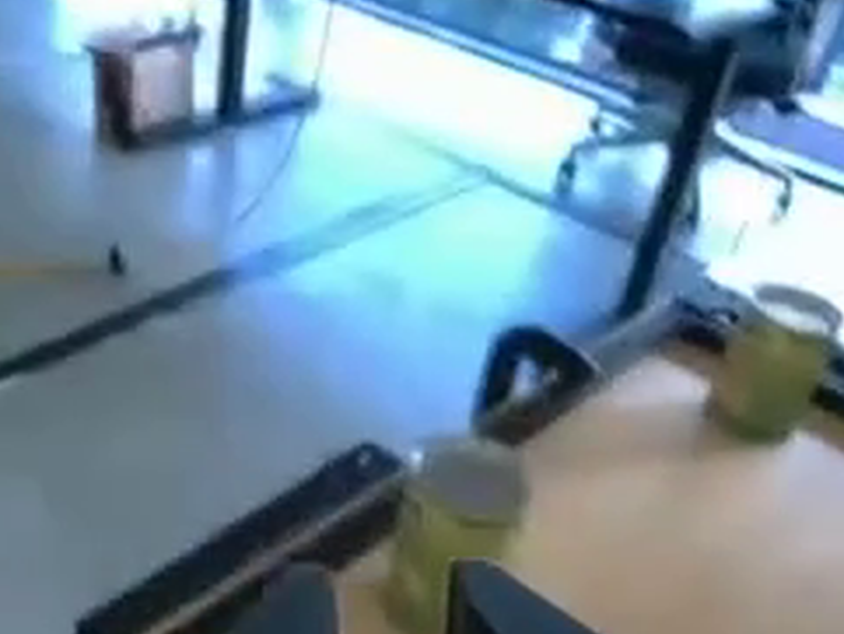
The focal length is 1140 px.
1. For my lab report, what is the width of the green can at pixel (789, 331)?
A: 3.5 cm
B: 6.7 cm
B
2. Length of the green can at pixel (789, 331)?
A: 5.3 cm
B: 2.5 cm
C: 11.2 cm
C
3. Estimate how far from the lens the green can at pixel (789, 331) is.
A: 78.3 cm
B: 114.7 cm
A
